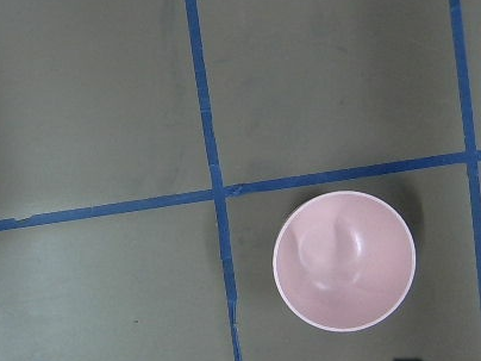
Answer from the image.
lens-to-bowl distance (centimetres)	51
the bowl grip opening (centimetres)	12
